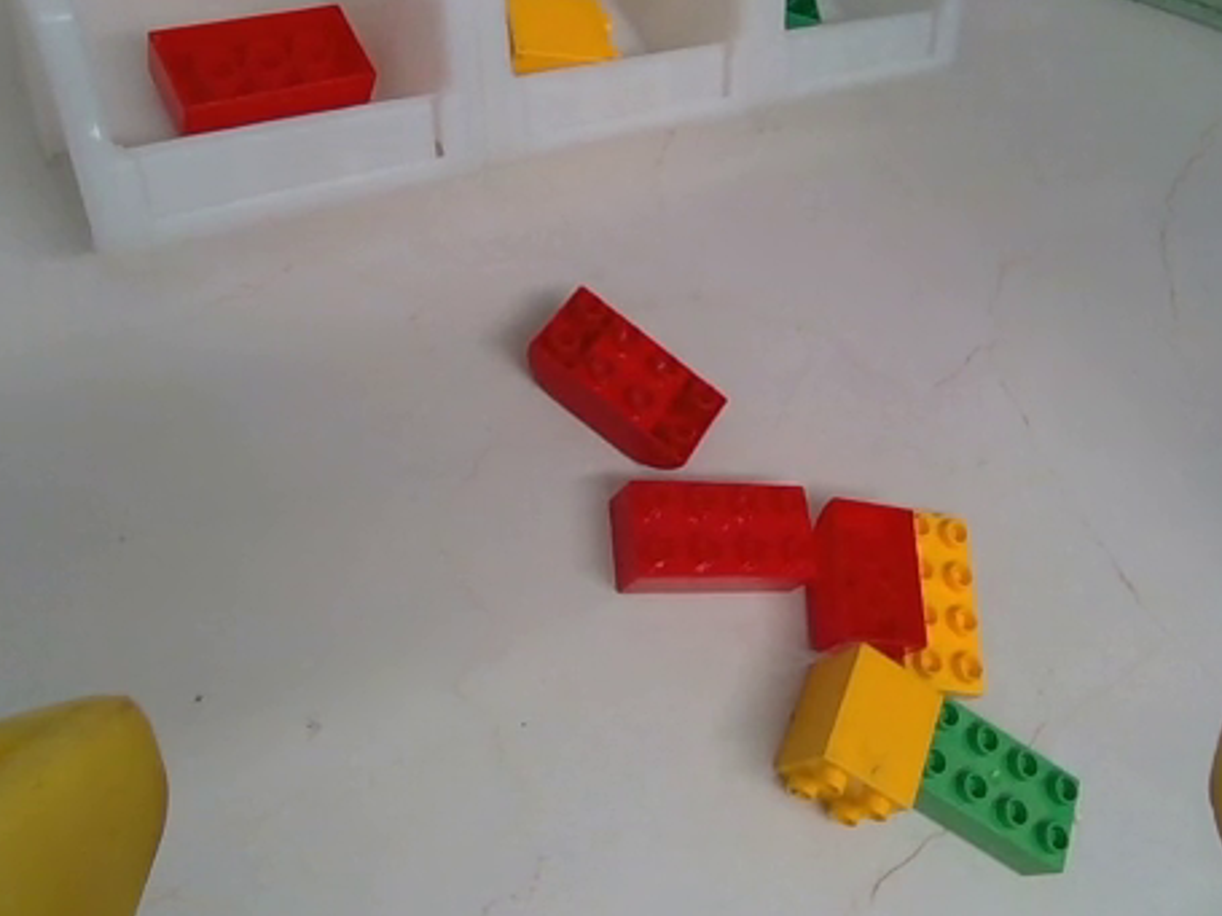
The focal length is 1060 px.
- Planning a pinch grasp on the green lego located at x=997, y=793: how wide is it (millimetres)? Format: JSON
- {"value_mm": 34}
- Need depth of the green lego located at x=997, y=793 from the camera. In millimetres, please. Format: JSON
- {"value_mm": 332}
